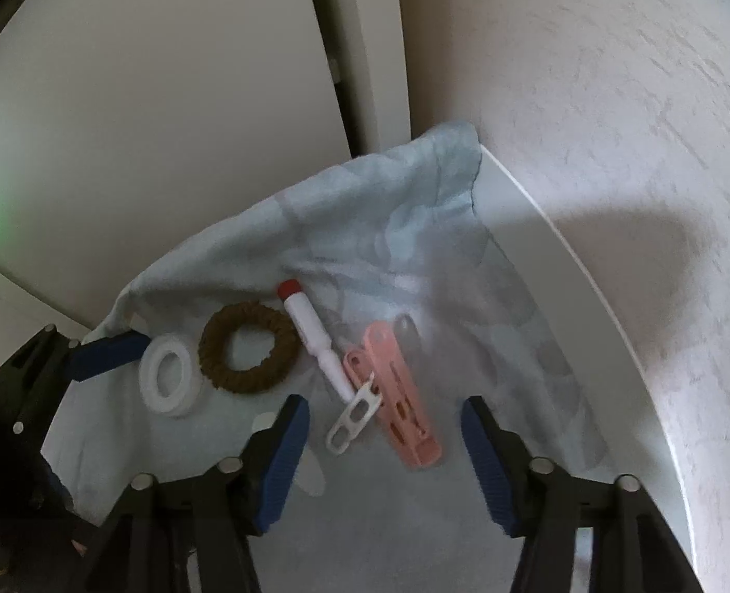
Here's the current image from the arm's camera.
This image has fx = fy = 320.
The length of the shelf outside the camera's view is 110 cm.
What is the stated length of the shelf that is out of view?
110 cm

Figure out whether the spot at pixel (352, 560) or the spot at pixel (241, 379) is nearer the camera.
spot at pixel (352, 560)

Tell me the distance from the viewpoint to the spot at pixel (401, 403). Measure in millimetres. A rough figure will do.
112

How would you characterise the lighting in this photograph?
Rather dim, with soft shadows

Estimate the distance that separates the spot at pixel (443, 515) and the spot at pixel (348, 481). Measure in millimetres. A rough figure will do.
38

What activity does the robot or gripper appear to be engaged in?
Apparently reaching to pick up small items

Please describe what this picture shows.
Dark gripper fingers with blue pads are positioned above a pale grey-blue cloth holding a brown ring, a white ring, a white tube with a red end, a small white piece and pink clip-like items.

